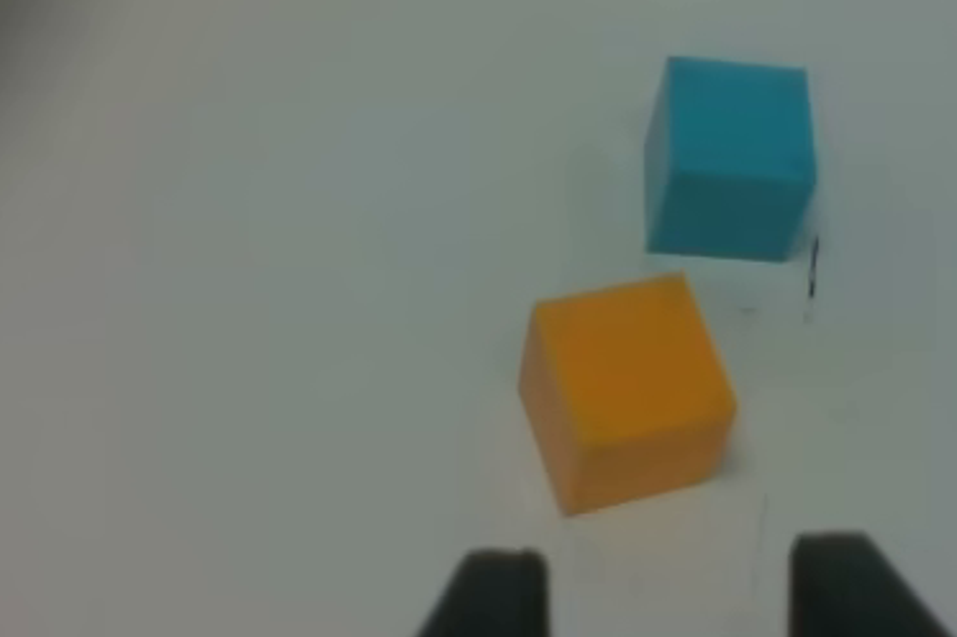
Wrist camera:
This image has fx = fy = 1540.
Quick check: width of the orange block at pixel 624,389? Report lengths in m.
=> 0.05 meters
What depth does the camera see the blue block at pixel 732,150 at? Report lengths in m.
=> 0.42 meters
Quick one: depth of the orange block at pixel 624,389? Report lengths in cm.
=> 37 centimeters
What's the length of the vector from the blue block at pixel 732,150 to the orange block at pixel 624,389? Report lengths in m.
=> 0.08 meters
